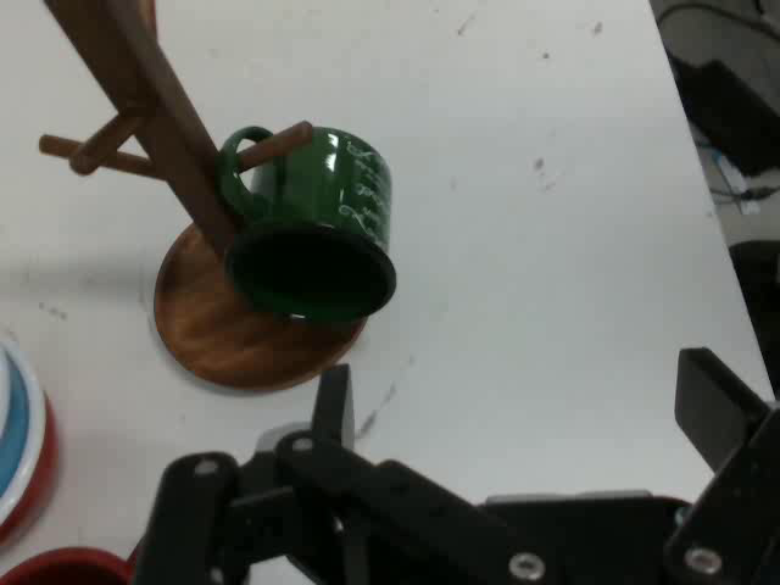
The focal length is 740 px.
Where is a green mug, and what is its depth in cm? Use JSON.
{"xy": [307, 256], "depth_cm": 45.1}
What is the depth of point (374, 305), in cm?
41.2
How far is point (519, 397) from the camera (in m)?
0.45
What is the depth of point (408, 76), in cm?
57.2
